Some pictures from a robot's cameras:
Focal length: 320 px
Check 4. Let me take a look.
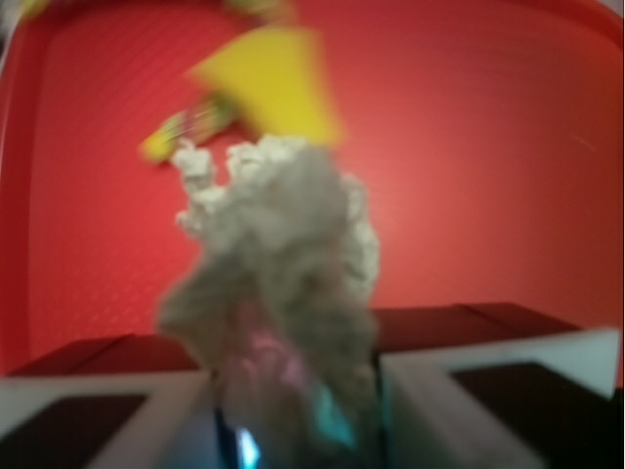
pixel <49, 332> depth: 15.9 cm
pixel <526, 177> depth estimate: 16.4 cm
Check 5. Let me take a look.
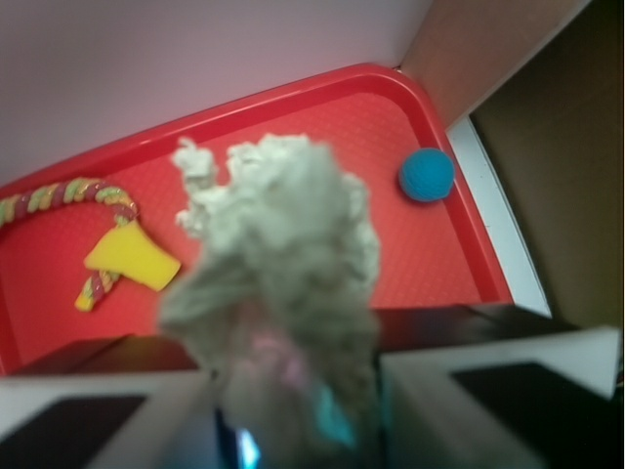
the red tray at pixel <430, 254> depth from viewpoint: 26.2 cm
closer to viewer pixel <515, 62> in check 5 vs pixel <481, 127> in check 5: Pixel <515, 62> in check 5
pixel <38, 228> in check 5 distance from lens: 25.4 cm
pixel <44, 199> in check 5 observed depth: 24.2 cm
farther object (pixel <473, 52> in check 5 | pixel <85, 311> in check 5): Pixel <85, 311> in check 5
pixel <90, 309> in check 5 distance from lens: 24.2 cm
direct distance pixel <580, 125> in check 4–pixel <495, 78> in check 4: 5.7 cm
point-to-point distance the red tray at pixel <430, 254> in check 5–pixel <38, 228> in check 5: 32.5 cm
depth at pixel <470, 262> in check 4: 16.2 cm
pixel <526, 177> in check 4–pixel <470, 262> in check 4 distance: 5.6 cm
